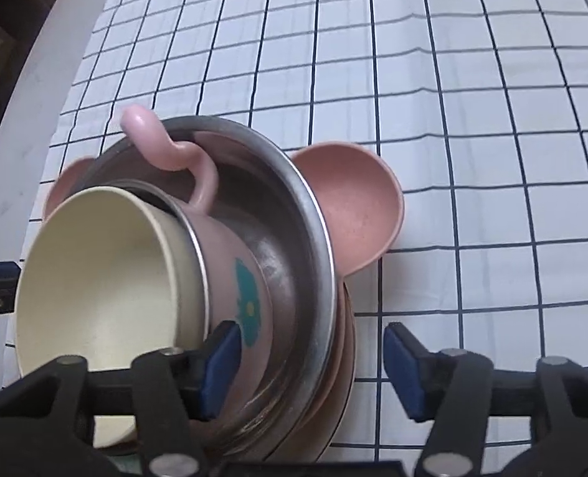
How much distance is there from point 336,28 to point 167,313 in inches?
10.31

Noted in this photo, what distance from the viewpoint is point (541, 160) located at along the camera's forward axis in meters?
0.260

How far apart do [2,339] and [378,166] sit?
34.3 cm

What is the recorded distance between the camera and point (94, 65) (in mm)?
425

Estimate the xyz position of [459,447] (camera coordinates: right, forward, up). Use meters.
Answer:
(0.024, 0.060, -0.031)

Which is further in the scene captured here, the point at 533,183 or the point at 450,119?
the point at 450,119

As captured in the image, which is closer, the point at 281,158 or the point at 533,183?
the point at 281,158

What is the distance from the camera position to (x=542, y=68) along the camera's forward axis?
281 millimetres

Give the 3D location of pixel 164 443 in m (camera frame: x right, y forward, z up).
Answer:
(-0.020, 0.063, -0.031)

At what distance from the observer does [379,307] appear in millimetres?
261

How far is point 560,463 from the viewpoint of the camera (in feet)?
0.168

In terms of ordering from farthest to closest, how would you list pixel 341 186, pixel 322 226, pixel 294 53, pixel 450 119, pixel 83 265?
pixel 294 53 → pixel 450 119 → pixel 341 186 → pixel 83 265 → pixel 322 226

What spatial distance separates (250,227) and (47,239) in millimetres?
102

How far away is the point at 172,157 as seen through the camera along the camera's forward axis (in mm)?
209

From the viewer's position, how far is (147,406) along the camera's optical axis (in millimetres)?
75

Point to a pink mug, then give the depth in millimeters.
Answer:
(238, 280), 183 millimeters

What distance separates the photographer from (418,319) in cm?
25.1

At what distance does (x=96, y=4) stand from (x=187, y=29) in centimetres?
18.3
